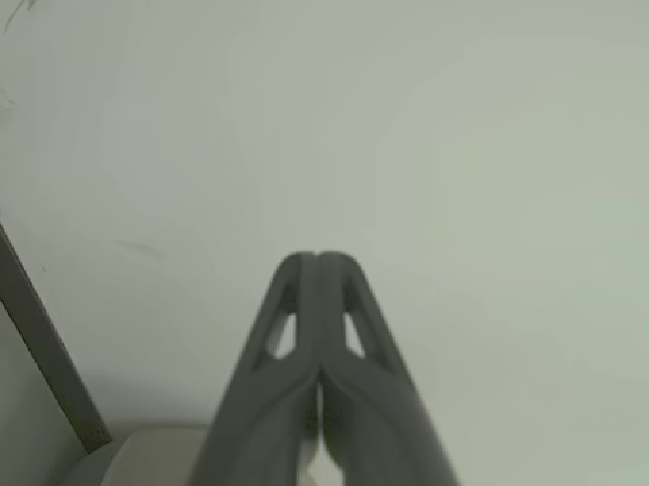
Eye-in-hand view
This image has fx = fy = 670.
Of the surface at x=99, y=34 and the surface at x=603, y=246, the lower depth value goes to the surface at x=99, y=34.
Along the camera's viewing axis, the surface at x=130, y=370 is 31.1 inches out.
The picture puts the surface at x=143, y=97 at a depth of 21.6 inches.
